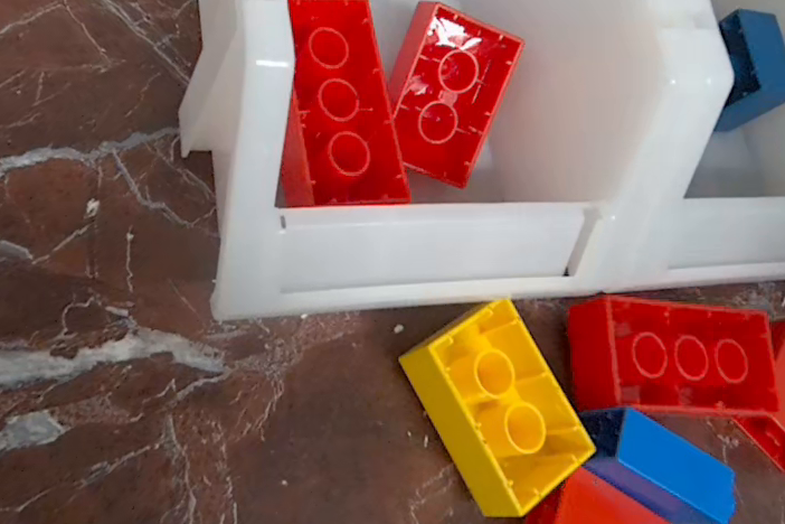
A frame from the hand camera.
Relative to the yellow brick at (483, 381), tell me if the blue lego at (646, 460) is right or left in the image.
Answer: Right
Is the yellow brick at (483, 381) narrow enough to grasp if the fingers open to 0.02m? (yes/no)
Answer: No
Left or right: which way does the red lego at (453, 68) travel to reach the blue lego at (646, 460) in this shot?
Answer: Right
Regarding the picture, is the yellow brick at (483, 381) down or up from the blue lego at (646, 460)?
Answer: Up
